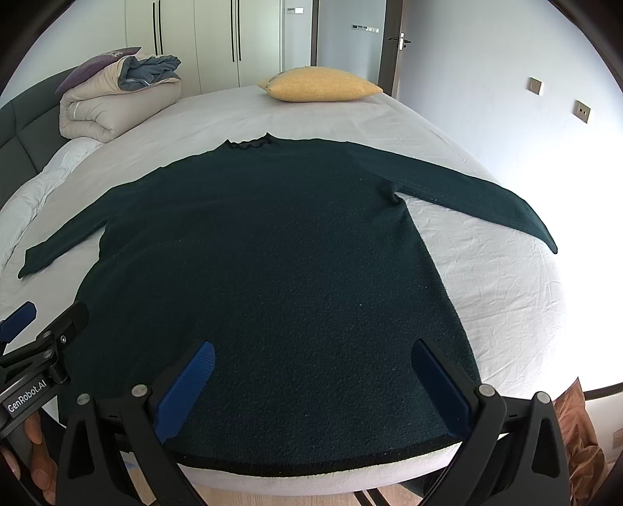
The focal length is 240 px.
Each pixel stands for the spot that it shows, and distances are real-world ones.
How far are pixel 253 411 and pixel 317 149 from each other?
1.458ft

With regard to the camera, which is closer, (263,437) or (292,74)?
(263,437)

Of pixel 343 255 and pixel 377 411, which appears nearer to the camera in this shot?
pixel 377 411

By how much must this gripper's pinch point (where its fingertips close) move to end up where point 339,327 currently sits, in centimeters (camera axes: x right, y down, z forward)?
(2.7, 2.3, 8.5)

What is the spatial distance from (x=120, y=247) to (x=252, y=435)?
31.7 cm

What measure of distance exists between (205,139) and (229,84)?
1702 millimetres

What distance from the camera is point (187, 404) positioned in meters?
0.077

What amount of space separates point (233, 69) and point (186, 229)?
2083 millimetres

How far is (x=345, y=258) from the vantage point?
266 millimetres

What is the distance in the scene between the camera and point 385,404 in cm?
16.8

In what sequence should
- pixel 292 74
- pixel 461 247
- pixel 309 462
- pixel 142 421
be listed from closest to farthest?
pixel 142 421 < pixel 309 462 < pixel 461 247 < pixel 292 74

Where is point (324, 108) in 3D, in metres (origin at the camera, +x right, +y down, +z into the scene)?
(0.051, -0.544, 0.696)

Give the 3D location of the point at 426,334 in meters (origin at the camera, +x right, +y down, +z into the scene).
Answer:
(0.117, 0.071, 0.208)

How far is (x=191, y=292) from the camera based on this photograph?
0.759ft

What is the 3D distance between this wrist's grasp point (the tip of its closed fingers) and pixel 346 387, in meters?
0.090

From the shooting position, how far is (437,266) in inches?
10.38

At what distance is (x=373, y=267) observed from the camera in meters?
0.259

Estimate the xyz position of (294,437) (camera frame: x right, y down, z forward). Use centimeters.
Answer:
(-1.2, 13.9, 15.1)

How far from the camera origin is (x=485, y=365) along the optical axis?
0.180m

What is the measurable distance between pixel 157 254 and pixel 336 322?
9.43 inches

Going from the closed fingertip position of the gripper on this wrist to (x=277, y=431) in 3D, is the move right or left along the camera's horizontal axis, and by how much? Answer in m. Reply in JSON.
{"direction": "left", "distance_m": 0.027}

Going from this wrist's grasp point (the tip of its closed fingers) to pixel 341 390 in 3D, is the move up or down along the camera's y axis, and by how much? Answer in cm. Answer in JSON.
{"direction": "down", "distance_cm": 7.1}

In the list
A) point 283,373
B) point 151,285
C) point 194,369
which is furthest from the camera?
point 151,285

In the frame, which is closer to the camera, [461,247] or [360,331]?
[360,331]

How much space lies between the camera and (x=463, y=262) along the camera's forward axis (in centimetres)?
26.8

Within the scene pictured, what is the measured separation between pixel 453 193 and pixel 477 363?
30.8 centimetres

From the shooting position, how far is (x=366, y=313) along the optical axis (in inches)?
8.81
